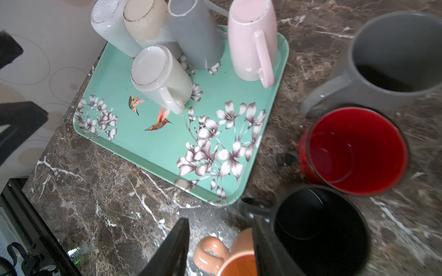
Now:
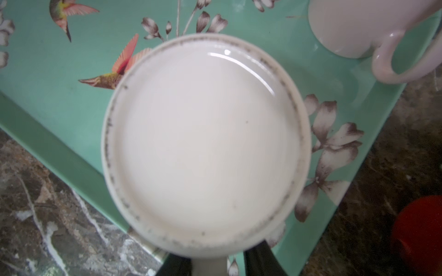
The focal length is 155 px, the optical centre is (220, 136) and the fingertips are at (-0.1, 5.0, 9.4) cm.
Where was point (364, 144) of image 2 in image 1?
[266, 115]
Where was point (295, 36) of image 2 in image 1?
[230, 80]
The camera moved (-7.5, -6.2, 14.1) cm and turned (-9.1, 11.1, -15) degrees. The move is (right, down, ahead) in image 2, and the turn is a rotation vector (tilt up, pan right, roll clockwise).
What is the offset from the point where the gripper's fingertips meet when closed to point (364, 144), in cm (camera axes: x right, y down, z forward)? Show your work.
Same point in image 1: (266, 115)
Lens distortion: small
Corrected for the turn = (266, 115) rotated by (9.1, -11.1, 15) degrees = (243, 100)
Disparity in x = 243 - 364 = -121 px
Pixels from centre = 243 - 220 = 23 px
Depth = (focal length × move right - pixels from centre × move ahead) / disparity = (155 × (-7.5) - 23 × 14.1) / (-121) = (-1162.5 - 324.3) / (-121) = -1486.8 / (-121) = 12.3 cm
Right of the camera = (x - centre x) × depth / focal length = (364 - 220) × 12.3 / 155 = 11.4 cm
Down from the camera = (y - centre y) × depth / focal length = (144 - 136) × 12.3 / 155 = 0.6 cm
Offset = (right, down, depth) - fingertips = (11.4, 0.6, 12.3) - (-0.1, 5.0, 9.4) = (11.5, -4.4, 2.9) cm
Between the fingers? no
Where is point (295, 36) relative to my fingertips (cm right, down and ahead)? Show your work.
Same point in image 1: (230, 80)
Lens distortion: small
Corrected for the turn = (230, 80) rotated by (9.1, -11.1, 15) degrees = (218, 52)
Disparity in x = 218 - 295 = -77 px
Pixels from centre = 218 - 220 = -2 px
Depth = (focal length × move right - pixels from centre × move ahead) / disparity = (155 × (-7.5) - (-2) × 14.1) / (-77) = (-1162.5 - (-28.2)) / (-77) = -1134.3 / (-77) = 14.7 cm
Right of the camera ≈ 7.1 cm
Down from the camera ≈ -8.9 cm
Offset = (right, down, depth) - fingertips = (7.1, -8.9, 14.7) - (-0.1, 5.0, 9.4) = (7.2, -13.9, 5.3) cm
Between the fingers? no
